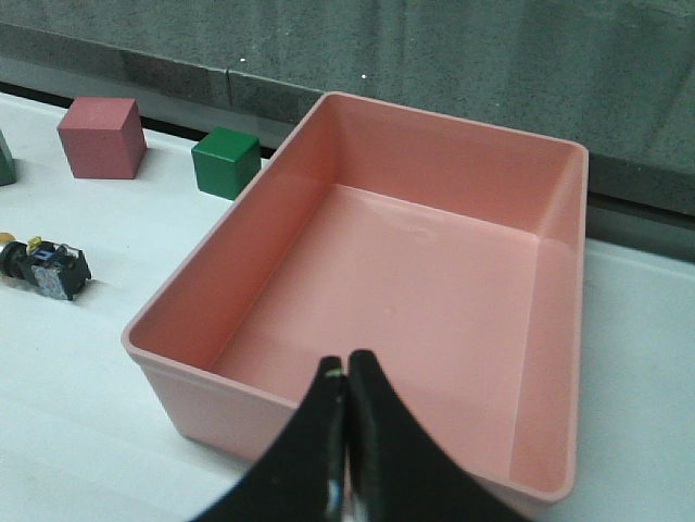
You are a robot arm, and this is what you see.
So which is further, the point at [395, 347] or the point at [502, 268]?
the point at [502, 268]
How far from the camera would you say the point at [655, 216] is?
0.49m
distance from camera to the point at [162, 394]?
0.32m
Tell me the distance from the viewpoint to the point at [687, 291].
0.48m
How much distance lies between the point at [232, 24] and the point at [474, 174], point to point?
0.33m
